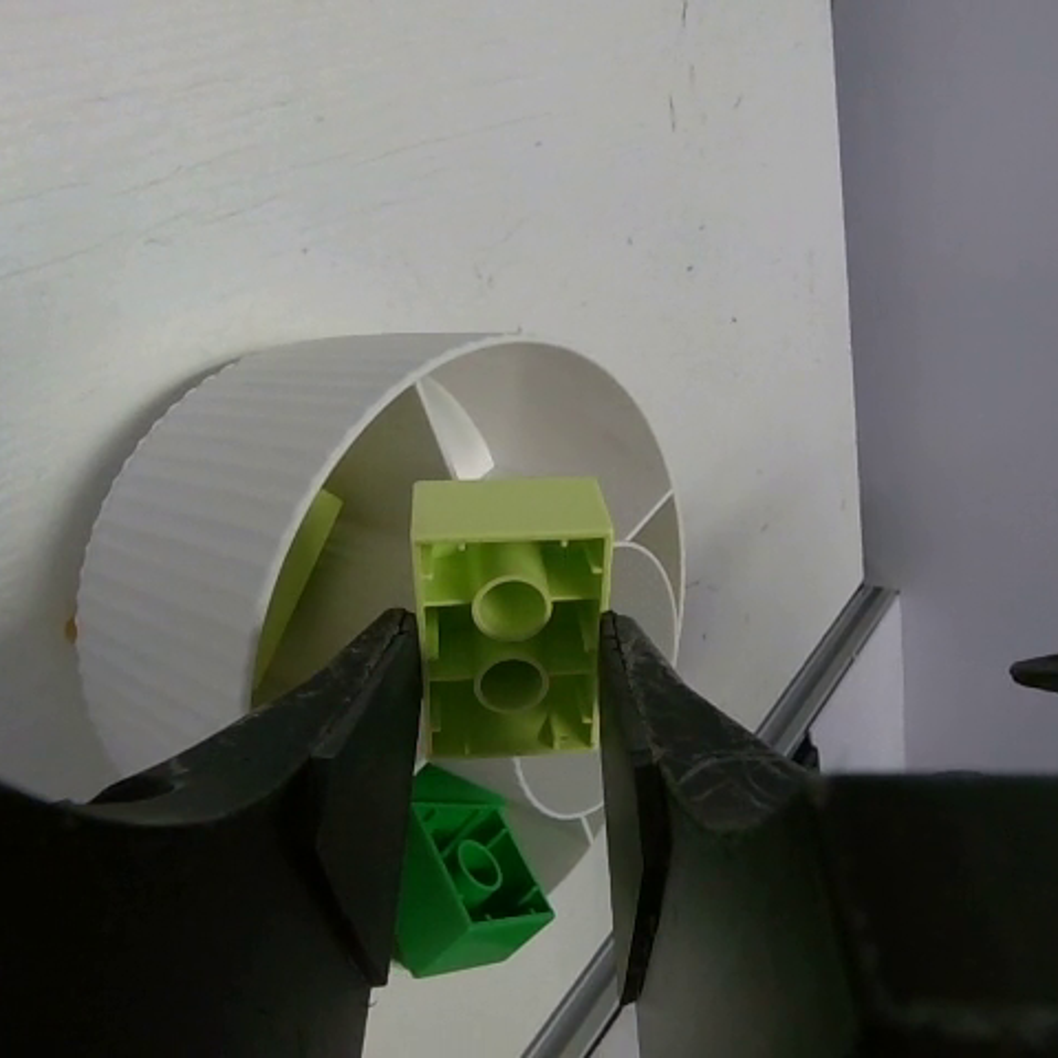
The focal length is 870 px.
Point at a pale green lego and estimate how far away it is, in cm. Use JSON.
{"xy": [510, 552], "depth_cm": 14.0}
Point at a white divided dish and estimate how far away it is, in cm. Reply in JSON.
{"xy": [349, 386], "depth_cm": 17.2}
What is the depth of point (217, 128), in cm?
22.6
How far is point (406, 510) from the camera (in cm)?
19.5
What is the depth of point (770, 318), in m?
0.489
